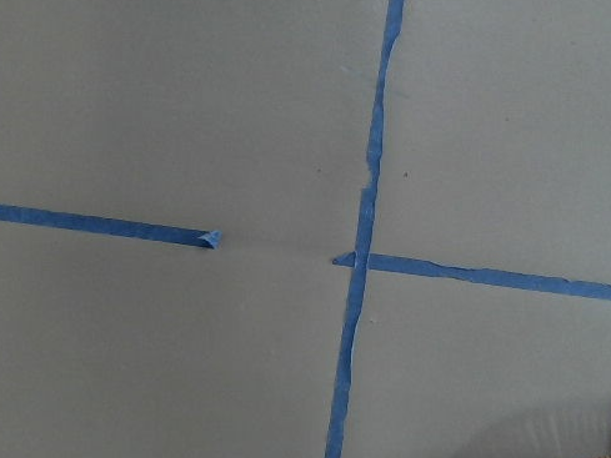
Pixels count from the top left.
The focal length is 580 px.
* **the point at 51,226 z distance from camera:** 36 centimeters
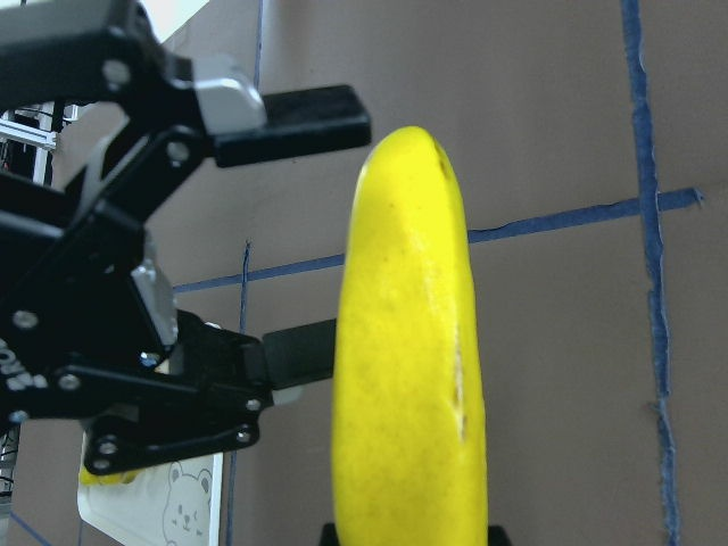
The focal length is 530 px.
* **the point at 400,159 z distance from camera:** 13 centimeters
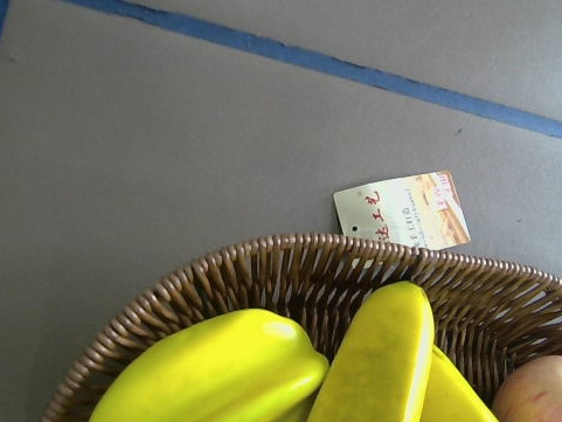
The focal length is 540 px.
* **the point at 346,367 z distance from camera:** 21 centimeters
